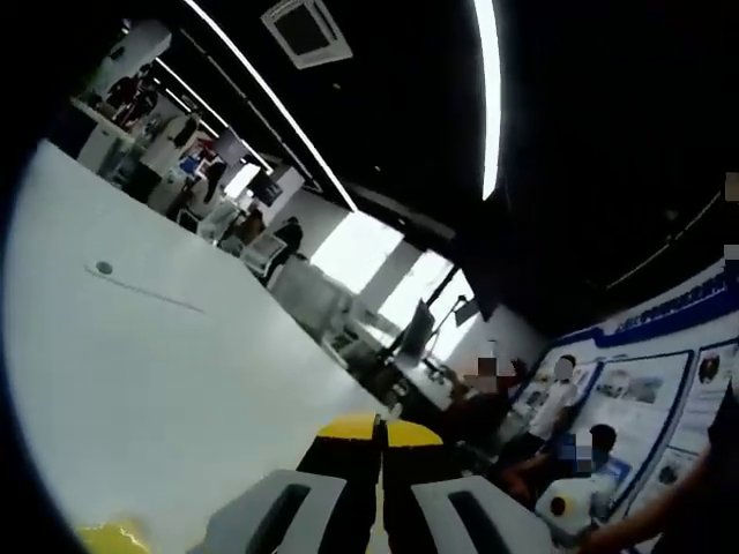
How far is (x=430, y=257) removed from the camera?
509.1 cm

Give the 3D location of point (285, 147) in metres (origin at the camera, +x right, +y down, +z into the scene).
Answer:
(-2.152, -3.461, 4.361)

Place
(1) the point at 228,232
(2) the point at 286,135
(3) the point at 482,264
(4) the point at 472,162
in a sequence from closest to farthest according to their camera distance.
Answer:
(3) the point at 482,264 < (4) the point at 472,162 < (1) the point at 228,232 < (2) the point at 286,135

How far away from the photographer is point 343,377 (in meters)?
0.690

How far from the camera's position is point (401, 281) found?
5.088 metres

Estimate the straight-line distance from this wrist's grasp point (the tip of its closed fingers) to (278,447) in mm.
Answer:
243

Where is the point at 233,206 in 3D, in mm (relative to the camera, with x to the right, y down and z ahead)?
(-1632, -1055, 2184)

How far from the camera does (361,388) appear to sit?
710mm

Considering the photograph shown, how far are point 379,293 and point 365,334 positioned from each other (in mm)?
3006

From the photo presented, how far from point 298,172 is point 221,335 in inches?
249.00

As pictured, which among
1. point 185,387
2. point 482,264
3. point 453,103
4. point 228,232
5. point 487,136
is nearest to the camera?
point 185,387

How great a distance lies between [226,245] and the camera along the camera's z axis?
2.638 metres

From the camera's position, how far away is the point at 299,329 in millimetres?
814

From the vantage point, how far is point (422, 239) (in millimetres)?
5052

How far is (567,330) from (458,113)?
3.826 meters

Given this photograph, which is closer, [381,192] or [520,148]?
[520,148]

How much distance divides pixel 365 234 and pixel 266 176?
287.9 centimetres

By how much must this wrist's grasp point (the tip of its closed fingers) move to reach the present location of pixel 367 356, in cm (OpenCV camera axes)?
(-12.0, 41.9, 195.5)

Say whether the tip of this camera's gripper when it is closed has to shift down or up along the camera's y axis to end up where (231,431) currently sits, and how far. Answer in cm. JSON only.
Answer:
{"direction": "down", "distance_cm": 10.9}

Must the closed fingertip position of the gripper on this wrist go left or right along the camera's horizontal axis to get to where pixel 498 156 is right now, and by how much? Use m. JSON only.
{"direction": "right", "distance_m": 0.953}

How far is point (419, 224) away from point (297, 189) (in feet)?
11.811

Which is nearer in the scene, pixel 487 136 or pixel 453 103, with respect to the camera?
pixel 487 136

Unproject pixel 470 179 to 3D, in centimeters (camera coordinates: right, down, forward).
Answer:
(107.5, -148.5, 256.5)

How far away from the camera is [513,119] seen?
1399mm

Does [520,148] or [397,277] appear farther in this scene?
[397,277]

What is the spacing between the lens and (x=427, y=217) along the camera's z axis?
4.084 m

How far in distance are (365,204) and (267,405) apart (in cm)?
541.2
